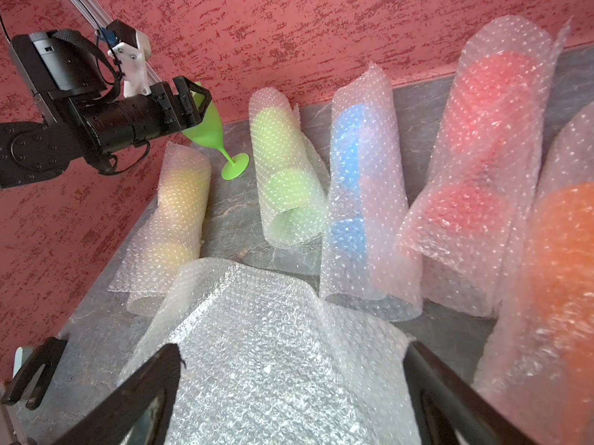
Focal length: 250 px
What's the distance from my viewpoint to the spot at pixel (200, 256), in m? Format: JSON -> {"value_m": 0.449}
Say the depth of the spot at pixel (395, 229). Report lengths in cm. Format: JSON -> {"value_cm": 24.1}
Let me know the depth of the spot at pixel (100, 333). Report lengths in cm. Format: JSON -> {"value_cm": 45.3}
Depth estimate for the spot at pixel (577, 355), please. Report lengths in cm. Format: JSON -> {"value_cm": 14.7}
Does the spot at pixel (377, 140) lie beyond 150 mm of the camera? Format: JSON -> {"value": true}
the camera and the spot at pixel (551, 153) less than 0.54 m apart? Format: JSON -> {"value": true}
